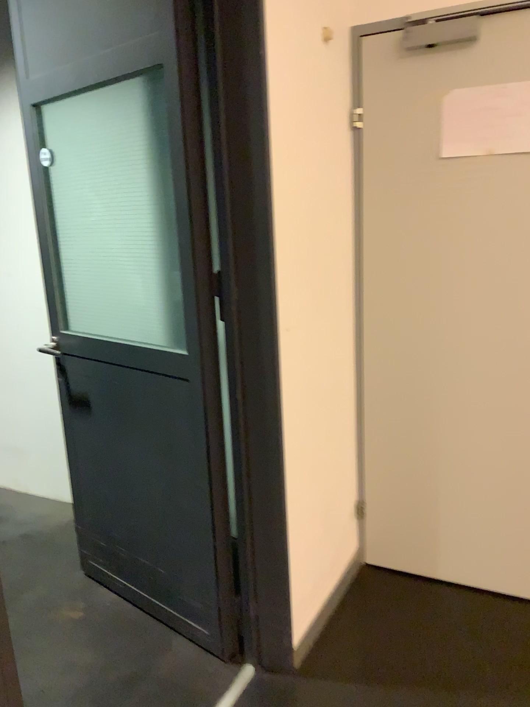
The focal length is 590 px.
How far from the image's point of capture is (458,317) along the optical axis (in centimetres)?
208

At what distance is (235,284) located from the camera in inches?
64.6

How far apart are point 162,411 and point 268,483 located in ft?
1.37

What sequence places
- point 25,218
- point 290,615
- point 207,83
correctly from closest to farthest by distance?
1. point 207,83
2. point 290,615
3. point 25,218

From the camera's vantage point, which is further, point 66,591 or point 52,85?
point 66,591

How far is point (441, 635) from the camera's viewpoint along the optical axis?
2016 millimetres

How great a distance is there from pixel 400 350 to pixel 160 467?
968 mm

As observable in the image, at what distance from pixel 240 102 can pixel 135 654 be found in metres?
1.77

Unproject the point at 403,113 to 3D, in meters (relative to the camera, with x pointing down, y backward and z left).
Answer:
(-0.81, -2.00, -0.47)

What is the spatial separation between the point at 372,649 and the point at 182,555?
27.9 inches

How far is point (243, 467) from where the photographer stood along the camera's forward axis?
1774mm

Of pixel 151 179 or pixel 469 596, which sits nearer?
pixel 151 179

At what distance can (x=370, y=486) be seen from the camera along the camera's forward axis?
7.78ft

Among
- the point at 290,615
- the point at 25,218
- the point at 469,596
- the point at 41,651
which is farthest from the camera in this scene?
the point at 25,218

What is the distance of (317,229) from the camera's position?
1.94 metres

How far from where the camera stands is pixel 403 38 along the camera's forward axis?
193cm

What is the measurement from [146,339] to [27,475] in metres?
1.81

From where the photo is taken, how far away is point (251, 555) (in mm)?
1827

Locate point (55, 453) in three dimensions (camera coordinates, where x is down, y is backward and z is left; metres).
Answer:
(0.54, -3.13, 1.12)

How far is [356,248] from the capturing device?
7.17ft

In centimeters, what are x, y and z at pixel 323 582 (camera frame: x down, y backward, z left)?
(86, -218, -21)

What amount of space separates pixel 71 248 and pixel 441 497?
1650 millimetres

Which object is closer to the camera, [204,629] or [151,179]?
[151,179]
